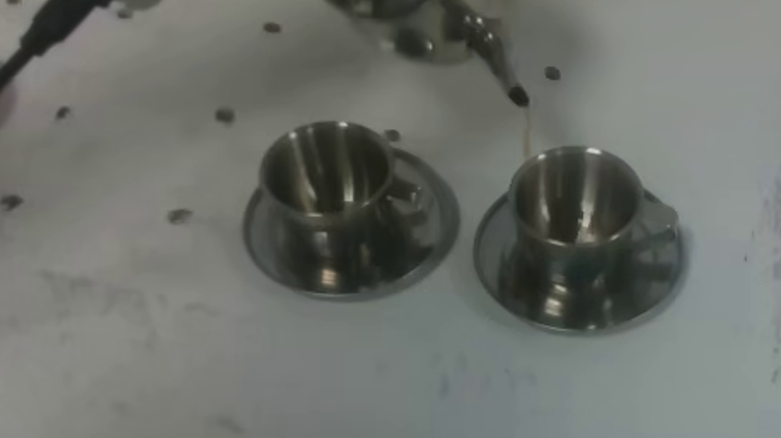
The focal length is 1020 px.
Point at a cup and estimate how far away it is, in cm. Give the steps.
Pixel: (578, 201)
Edge pixels: (545, 153), (622, 268)
Span in the image = √((622 − 545)² + (268 − 153)²) = 138 px
Physical span ≈ 6.1 cm
Depth = focal length × physical span ÷ span in the image = 1020 × 6.1 ÷ 138 = 45.1 cm
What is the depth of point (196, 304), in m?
0.45
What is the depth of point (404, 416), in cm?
41.5
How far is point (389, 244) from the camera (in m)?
0.45
